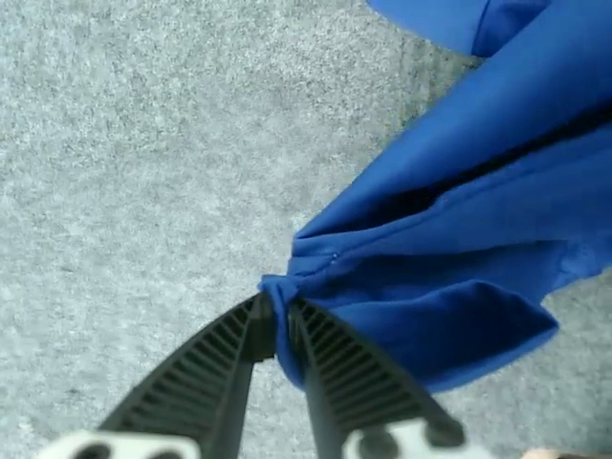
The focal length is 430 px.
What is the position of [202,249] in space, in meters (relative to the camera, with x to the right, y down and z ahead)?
(-0.058, 0.011, 0.243)

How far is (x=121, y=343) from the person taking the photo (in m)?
0.27

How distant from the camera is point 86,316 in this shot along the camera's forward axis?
274 mm

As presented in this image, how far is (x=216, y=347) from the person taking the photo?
10.3 centimetres

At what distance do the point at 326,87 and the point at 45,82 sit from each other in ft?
0.57

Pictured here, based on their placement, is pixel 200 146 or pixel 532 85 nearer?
pixel 532 85

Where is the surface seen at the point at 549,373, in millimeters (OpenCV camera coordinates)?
(111, 65, 195)

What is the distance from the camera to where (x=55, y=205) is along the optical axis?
0.888ft

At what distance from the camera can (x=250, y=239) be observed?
0.767 ft

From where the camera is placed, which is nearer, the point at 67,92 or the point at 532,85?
the point at 532,85

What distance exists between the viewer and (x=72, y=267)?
27.3 centimetres

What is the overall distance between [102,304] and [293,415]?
135 mm

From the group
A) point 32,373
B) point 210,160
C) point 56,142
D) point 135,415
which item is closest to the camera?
point 135,415

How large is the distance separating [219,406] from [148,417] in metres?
0.01

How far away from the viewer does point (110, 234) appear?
0.26 m

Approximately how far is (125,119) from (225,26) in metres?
0.08

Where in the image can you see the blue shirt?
(459, 249)

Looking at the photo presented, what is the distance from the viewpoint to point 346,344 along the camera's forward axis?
0.11 metres
